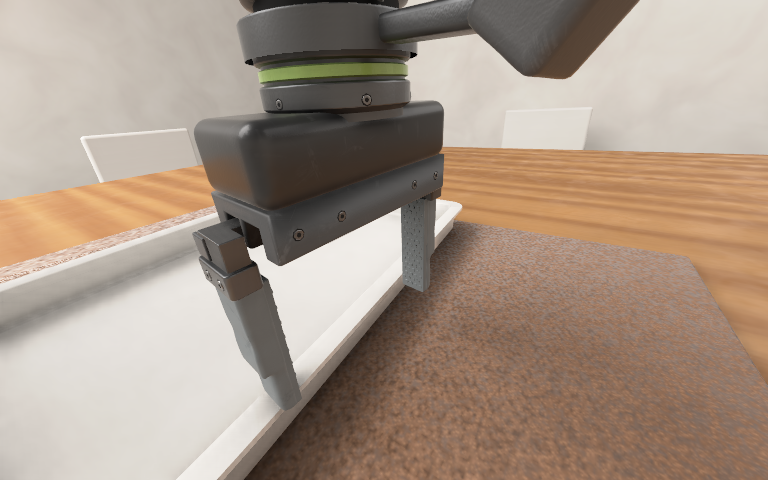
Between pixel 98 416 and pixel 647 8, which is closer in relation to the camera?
pixel 98 416

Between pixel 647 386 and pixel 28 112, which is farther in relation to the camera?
pixel 28 112

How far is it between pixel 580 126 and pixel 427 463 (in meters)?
1.999

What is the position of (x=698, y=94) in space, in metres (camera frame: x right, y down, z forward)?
(1.729, -0.800, 1.594)

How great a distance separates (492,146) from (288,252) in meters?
2.438

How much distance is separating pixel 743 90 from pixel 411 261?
2.389m

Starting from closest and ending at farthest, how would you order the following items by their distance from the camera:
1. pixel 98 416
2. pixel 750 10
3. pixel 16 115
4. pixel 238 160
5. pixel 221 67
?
pixel 238 160 → pixel 98 416 → pixel 750 10 → pixel 16 115 → pixel 221 67

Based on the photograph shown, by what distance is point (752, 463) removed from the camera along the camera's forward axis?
0.146 metres

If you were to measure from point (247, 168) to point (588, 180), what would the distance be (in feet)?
2.595

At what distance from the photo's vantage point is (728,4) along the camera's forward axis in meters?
1.432

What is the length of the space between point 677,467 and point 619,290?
169 millimetres

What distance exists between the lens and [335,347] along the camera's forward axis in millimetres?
181

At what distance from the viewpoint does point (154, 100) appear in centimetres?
225.8

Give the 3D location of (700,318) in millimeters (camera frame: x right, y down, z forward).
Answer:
(263, 65, 241)

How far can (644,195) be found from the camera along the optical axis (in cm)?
55.6

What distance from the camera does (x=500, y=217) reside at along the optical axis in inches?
19.20

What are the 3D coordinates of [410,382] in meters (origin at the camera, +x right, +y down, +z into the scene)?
(0.018, 0.097, 0.198)

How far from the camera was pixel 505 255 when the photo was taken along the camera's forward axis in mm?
355

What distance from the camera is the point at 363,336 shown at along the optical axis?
241mm

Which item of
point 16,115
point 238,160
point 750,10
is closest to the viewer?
point 238,160

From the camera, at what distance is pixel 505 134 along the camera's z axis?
6.113 feet

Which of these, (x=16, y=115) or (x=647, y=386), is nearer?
(x=647, y=386)

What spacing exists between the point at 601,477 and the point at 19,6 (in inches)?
119.77
